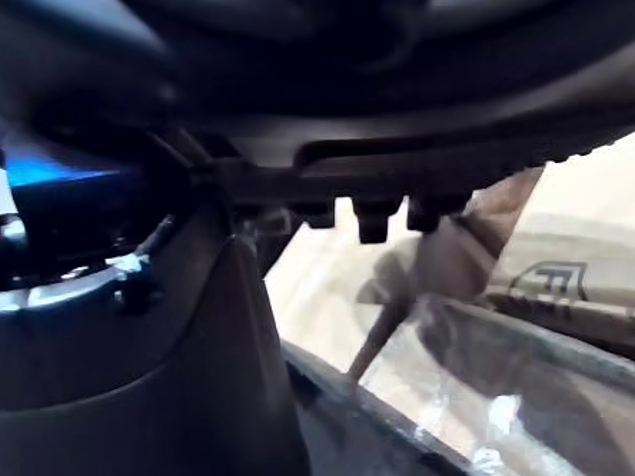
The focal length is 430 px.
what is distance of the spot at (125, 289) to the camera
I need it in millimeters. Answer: 49 millimeters
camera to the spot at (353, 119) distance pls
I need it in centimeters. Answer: 5 centimeters
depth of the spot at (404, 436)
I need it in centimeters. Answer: 12 centimeters
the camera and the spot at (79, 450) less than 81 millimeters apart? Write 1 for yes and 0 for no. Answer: 1
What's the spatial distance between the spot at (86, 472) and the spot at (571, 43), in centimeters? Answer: 9 centimeters
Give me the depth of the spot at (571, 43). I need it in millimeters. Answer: 52 millimeters
